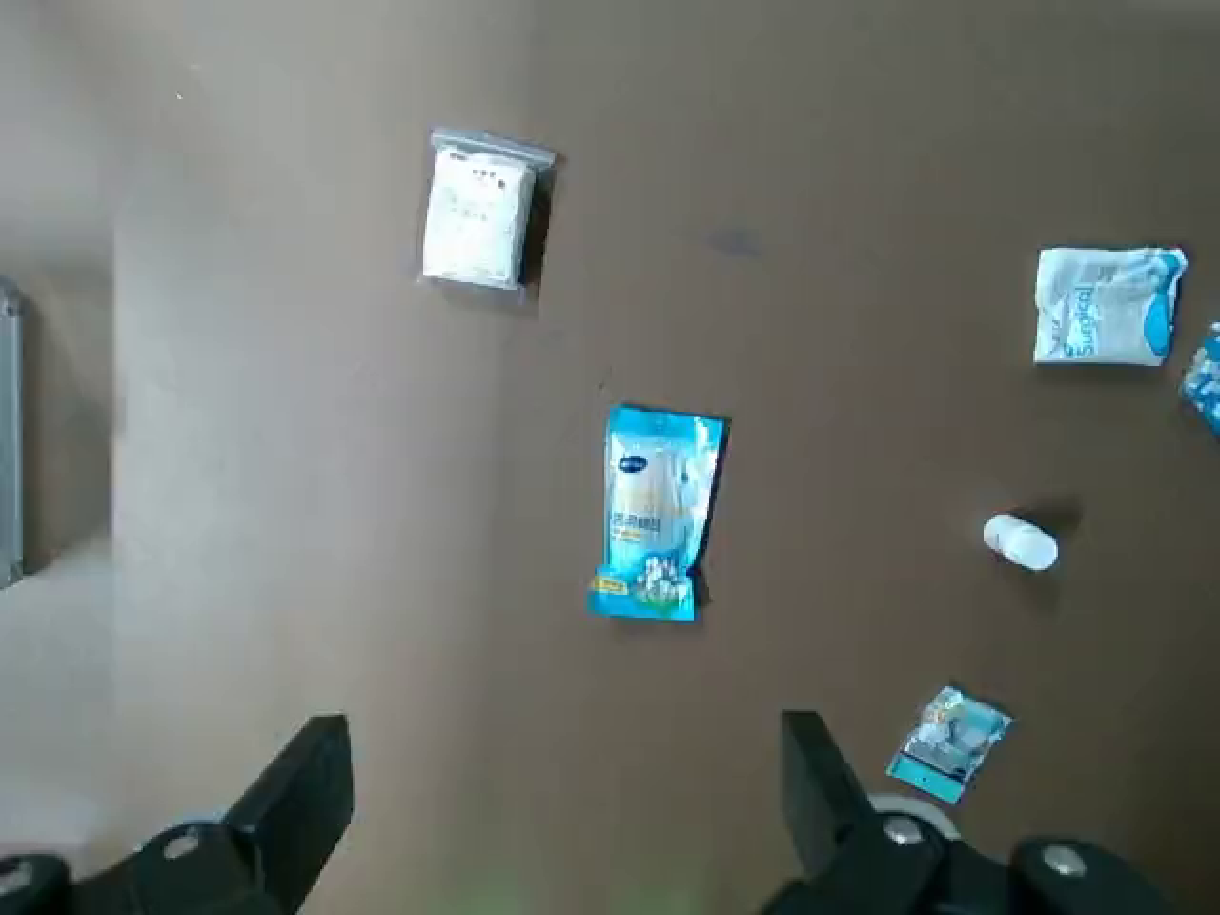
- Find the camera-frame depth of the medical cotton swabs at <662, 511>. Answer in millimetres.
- 608 mm
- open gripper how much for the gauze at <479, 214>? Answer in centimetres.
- 9.0 cm
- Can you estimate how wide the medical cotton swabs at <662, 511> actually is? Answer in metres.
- 0.088 m
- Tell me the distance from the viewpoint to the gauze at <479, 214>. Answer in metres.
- 0.548 m
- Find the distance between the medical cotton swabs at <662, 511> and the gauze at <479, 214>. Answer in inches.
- 10.7 in
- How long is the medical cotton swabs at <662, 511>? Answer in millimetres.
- 175 mm
